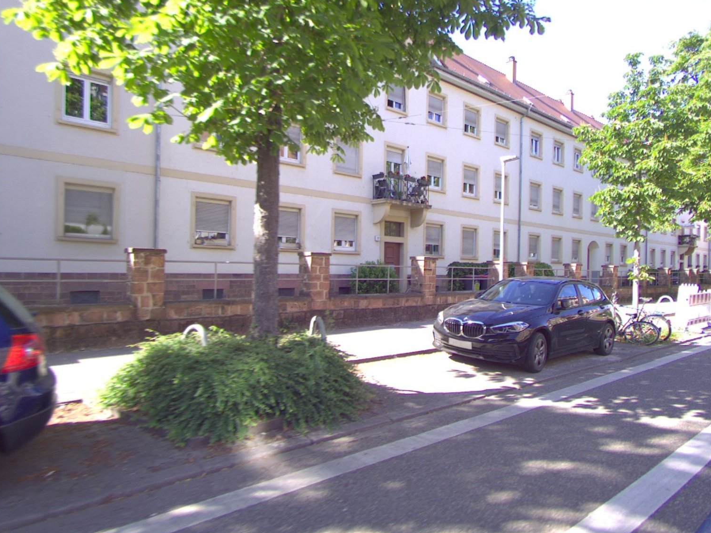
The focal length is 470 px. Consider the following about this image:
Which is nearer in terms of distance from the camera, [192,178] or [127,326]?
[127,326]

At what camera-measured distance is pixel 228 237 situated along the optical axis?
1558cm

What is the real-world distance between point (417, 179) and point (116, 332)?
49.5 ft

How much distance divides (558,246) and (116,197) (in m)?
25.6

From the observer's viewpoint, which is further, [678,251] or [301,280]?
[678,251]

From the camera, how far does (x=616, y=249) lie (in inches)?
1377

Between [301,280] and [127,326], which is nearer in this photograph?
[127,326]

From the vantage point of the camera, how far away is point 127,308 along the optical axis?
7.92 m

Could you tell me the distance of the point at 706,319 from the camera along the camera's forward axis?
14024 millimetres

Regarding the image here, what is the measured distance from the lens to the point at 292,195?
667 inches

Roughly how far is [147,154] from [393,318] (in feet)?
28.1

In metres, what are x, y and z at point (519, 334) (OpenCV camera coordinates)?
(2.47, 0.99, 7.06)

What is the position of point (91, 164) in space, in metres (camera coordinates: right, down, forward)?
(-7.19, -2.67, 12.86)

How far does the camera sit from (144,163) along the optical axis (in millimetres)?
13765

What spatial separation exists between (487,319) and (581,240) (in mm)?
27979

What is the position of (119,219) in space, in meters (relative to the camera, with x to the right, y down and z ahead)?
(-6.67, -1.28, 13.36)

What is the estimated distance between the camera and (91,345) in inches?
295

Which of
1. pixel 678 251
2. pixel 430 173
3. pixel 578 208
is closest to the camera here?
pixel 430 173

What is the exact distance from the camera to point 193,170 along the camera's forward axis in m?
14.7

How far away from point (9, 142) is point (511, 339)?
12566mm

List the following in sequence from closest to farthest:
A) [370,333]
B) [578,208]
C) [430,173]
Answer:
[370,333]
[430,173]
[578,208]

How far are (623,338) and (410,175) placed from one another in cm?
1089

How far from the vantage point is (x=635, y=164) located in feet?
39.2
